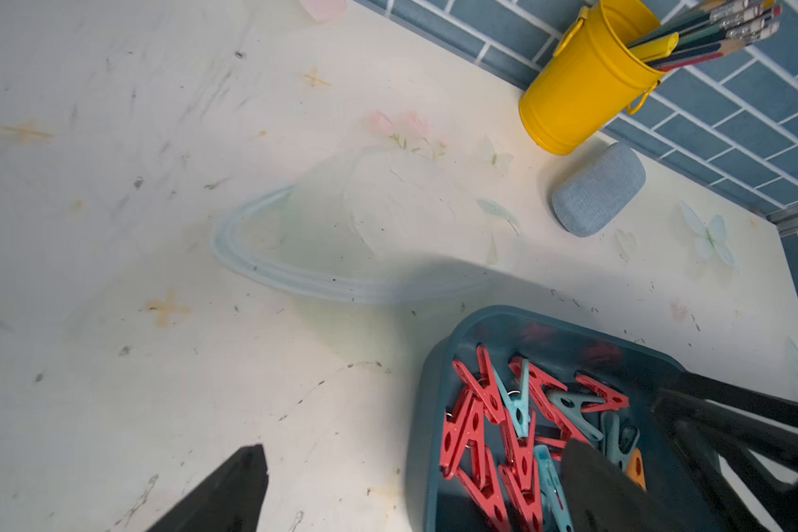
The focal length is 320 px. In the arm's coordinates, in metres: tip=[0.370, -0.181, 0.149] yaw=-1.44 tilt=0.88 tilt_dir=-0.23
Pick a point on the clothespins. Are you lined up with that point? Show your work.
Clothespins: pixel (490, 404)
Spot straight below the gripper: (333, 412)
Offset right in the image ≈ 0.118 m
Offset up in the image ≈ 0.003 m
Image right, in the arm's axes = (cos(yaw), sin(yaw)) = (cos(-1.44), sin(-1.44)) = (0.130, -0.991)
Image up, in the arm's axes = (-sin(yaw), cos(yaw)) = (0.991, 0.130)
Move = offset right · image right + offset up · image up = 0.118 · (0.130, -0.991) + 0.003 · (0.991, 0.130) = (0.018, -0.117) m
Target = tip + move = (0.370, -0.181) + (0.018, -0.117) = (0.388, -0.298) m
Distance to move = √(0.018² + (-0.117)²) = 0.118 m
Lined up (within 0.02 m)? 0.118 ≥ 0.02, so no
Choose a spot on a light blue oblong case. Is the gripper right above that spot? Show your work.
Light blue oblong case: pixel (600, 189)
Spot straight below the gripper: (333, 412)
Offset right in the image ≈ 0.258 m
Offset up in the image ≈ 0.199 m
Image right, in the arm's axes = (cos(yaw), sin(yaw)) = (cos(-1.44), sin(-1.44)) = (0.130, -0.991)
Image up, in the arm's axes = (-sin(yaw), cos(yaw)) = (0.991, 0.130)
Move = offset right · image right + offset up · image up = 0.258 · (0.130, -0.991) + 0.199 · (0.991, 0.130) = (0.231, -0.230) m
Target = tip + move = (0.370, -0.181) + (0.231, -0.230) = (0.601, -0.411) m
Distance to move = √(0.231² + (-0.230)²) = 0.326 m
Lined up (within 0.02 m)? 0.326 ≥ 0.02, so no
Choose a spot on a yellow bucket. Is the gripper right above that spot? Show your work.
Yellow bucket: pixel (582, 89)
Spot straight below the gripper: (333, 412)
Offset right in the image ≈ 0.207 m
Offset up in the image ≈ 0.272 m
Image right, in the arm's axes = (cos(yaw), sin(yaw)) = (cos(-1.44), sin(-1.44)) = (0.130, -0.991)
Image up, in the arm's axes = (-sin(yaw), cos(yaw)) = (0.991, 0.130)
Move = offset right · image right + offset up · image up = 0.207 · (0.130, -0.991) + 0.272 · (0.991, 0.130) = (0.296, -0.170) m
Target = tip + move = (0.370, -0.181) + (0.296, -0.170) = (0.666, -0.351) m
Distance to move = √(0.296² + (-0.170)²) = 0.341 m
Lined up (within 0.02 m)? 0.341 ≥ 0.02, so no
